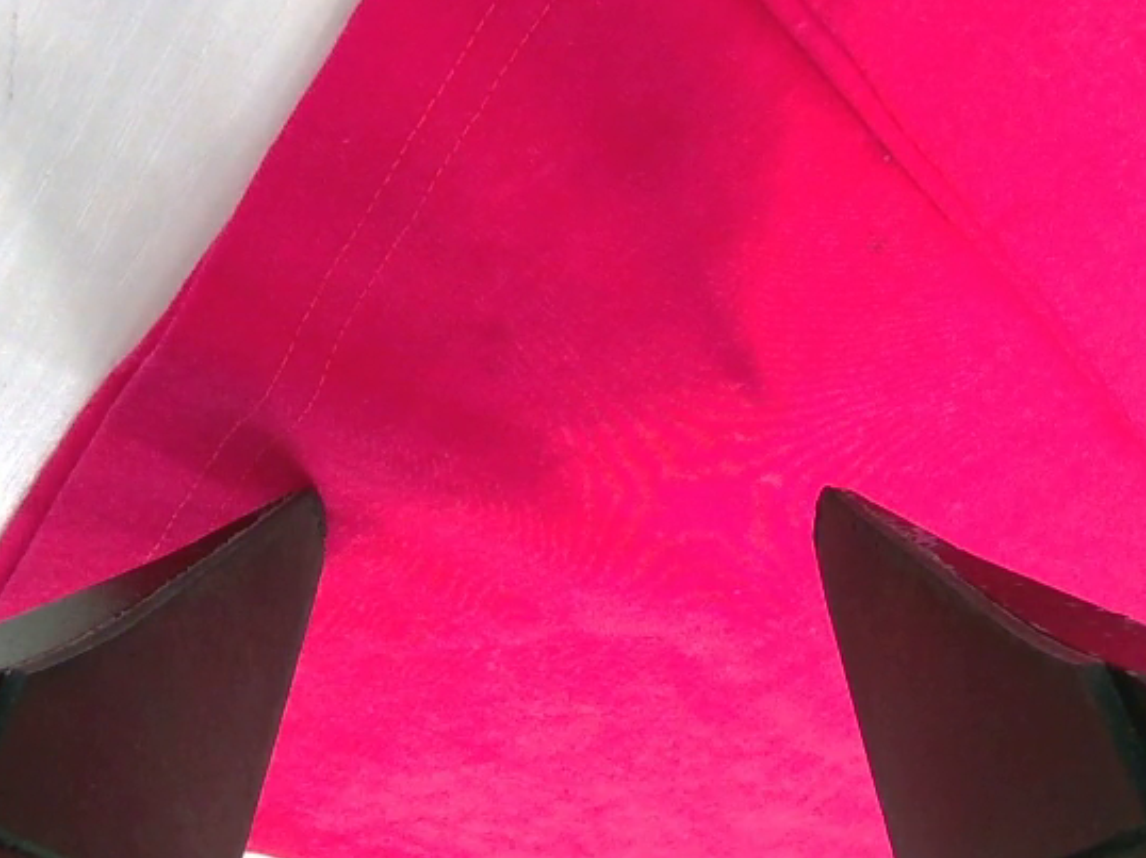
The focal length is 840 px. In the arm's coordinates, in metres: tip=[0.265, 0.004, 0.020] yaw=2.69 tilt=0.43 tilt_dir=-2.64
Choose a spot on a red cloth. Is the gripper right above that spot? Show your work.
Red cloth: at (669, 216)
Spot straight below the gripper: (555, 487)
Offset right in the picture ≈ 0.019 m
Offset up in the picture ≈ 0.049 m
Picture right, in the arm's axes = (cos(yaw), sin(yaw)) = (cos(2.69), sin(2.69)) = (-0.900, 0.436)
Picture up, in the arm's axes = (-sin(yaw), cos(yaw)) = (-0.436, -0.900)
Move = offset right * picture right + offset up * picture up = 0.019 * (-0.900, 0.436) + 0.049 * (-0.436, -0.900) = (-0.038, -0.036) m
Goal = tip + move = (0.265, 0.004) + (-0.038, -0.036) = (0.227, -0.032) m
Length of the move = sqrt((-0.038)^2 + (-0.036)^2) = 0.052 m
Lined up (within 0.02 m)? 0.052 >= 0.02, so no
